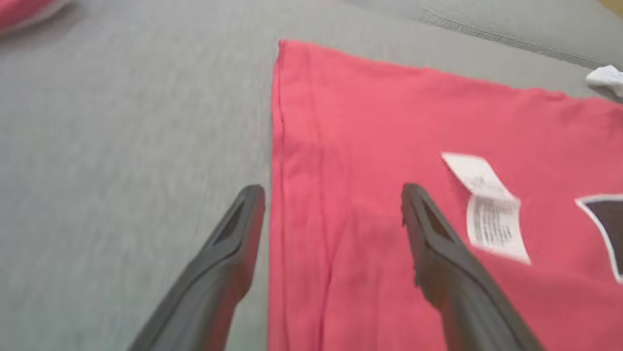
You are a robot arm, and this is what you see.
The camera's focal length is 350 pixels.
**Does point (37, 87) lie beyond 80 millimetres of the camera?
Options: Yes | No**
Yes

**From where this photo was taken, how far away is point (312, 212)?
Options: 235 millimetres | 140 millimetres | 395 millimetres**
140 millimetres

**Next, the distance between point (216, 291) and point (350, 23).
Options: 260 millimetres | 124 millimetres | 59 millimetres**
260 millimetres

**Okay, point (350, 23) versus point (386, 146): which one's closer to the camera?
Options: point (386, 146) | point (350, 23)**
point (386, 146)

